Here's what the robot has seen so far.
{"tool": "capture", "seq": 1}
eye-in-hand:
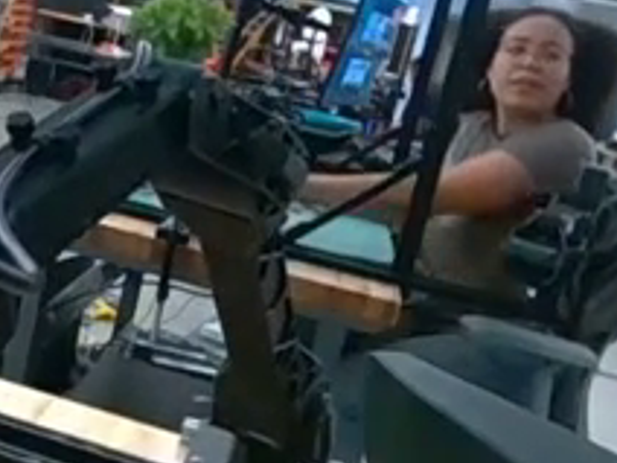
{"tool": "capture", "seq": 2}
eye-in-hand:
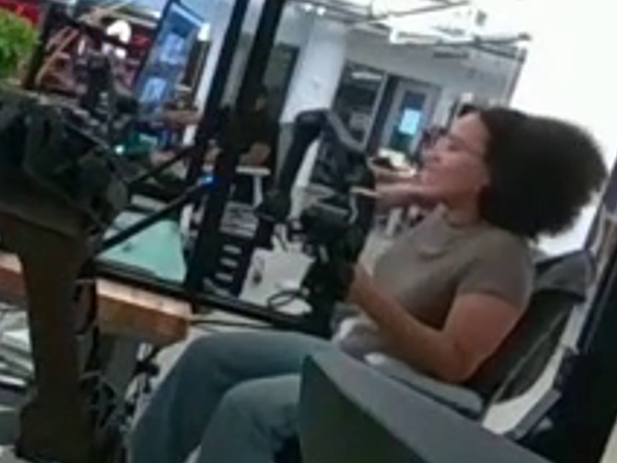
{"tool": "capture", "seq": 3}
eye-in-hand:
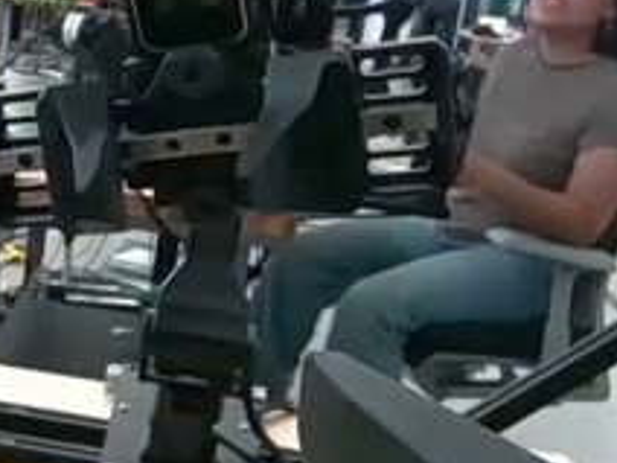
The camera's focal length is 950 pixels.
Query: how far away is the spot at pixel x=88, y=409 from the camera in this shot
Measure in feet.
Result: 2.6 ft
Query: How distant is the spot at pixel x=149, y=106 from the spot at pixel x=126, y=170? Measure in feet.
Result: 0.1 ft
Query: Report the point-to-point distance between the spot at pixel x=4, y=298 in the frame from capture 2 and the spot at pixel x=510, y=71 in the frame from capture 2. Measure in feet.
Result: 13.4 ft
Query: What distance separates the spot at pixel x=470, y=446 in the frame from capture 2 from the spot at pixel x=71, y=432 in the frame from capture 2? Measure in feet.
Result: 2.1 ft
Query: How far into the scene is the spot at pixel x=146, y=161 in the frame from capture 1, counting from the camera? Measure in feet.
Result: 1.3 ft
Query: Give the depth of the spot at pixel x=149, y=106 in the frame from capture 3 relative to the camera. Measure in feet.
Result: 1.2 ft
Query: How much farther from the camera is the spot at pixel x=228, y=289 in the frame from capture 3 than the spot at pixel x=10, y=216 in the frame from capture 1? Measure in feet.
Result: 1.2 ft
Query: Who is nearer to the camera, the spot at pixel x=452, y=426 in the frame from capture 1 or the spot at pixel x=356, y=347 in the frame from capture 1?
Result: the spot at pixel x=452, y=426 in the frame from capture 1
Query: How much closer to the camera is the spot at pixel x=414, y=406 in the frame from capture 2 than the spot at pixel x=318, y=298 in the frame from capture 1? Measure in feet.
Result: 5.0 ft
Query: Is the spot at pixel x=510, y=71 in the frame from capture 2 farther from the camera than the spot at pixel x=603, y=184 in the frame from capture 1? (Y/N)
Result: Y
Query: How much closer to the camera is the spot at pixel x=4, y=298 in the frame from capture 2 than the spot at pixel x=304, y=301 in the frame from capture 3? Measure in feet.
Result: 0.9 ft
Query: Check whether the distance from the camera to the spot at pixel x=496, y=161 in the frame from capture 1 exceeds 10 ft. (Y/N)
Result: N
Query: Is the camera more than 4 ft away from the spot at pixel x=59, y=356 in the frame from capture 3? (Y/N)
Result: Y
